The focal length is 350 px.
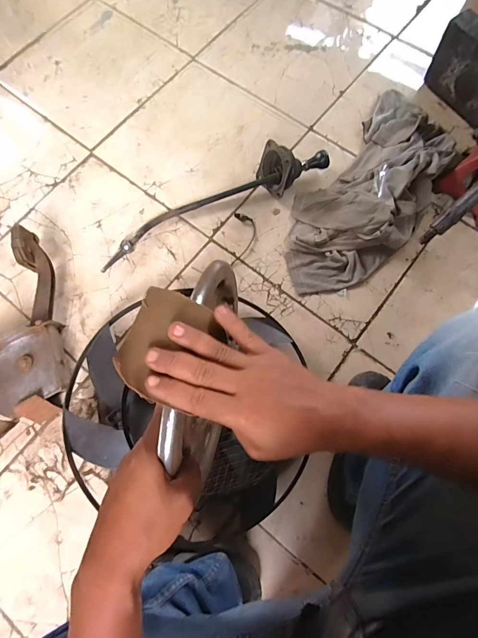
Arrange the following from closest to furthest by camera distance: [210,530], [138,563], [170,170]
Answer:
[138,563], [210,530], [170,170]

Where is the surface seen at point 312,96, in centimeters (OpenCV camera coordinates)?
(19.3, -58.1, 91.2)

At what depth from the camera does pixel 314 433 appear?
0.281 metres

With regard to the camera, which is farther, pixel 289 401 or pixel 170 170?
pixel 170 170

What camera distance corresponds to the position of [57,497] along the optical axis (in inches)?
26.59

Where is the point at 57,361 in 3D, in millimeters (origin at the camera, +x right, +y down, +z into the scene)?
(-363, 85, 697)

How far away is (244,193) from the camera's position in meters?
0.842

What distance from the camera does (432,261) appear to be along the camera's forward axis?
0.797 metres

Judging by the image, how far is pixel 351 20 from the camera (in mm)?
980

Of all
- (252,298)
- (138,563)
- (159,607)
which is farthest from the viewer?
(252,298)

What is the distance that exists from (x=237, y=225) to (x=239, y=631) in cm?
71.7

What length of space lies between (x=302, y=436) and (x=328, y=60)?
1.035 meters

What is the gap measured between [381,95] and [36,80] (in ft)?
2.929

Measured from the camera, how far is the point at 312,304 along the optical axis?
778 millimetres

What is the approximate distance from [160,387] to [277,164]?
685 millimetres

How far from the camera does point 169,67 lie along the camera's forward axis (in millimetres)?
935

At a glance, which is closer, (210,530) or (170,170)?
(210,530)

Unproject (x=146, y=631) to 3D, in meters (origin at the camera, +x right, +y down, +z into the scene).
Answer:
(-0.090, 0.304, 0.340)

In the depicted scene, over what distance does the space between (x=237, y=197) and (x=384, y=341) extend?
1.544 feet

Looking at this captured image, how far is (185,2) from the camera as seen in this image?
3.208 feet

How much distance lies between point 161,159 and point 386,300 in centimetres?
64.0

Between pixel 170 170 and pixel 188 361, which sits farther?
pixel 170 170

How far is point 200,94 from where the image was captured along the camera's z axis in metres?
0.918
